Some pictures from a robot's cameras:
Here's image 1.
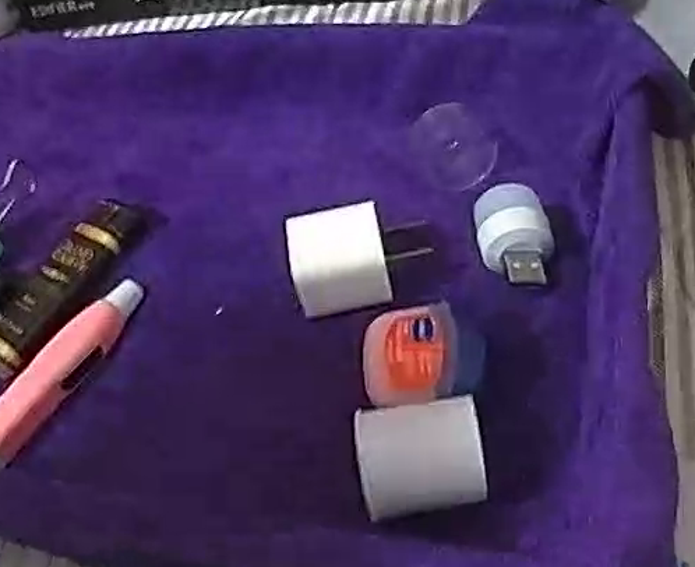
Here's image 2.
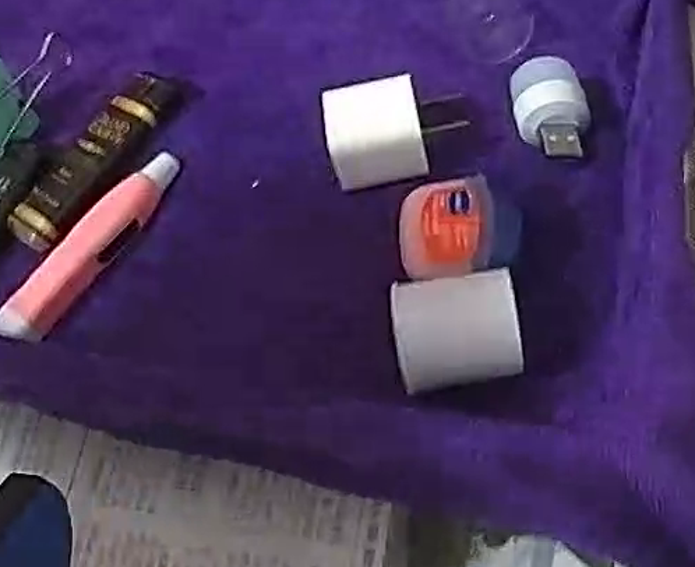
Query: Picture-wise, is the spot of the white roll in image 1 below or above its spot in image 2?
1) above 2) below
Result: 2)
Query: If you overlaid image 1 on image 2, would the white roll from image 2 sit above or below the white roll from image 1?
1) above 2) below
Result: 1)
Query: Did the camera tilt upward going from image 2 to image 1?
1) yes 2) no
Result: 1)
